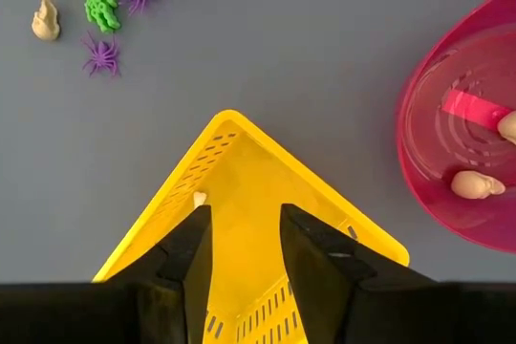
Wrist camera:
I need the distance from the fingertips to the skull at (471,184). Looks like 13.6 cm.
Along the approach direction, how far is the pink bowl at (446,191) past the fingertips? Estimated 6.3 cm.
Measured only along the gripper's pointing direction, how far away from the fingertips is the yellow tray at (245,191)? Estimated 9.5 cm.
how far left-right is the pink bowl at (446,191) relative to the hand 11.9 cm right, approximately.
Determine whether the gripper is lined up with the yellow tray at (245,191) to a tolerance of 2.2 cm. Return a boolean. False
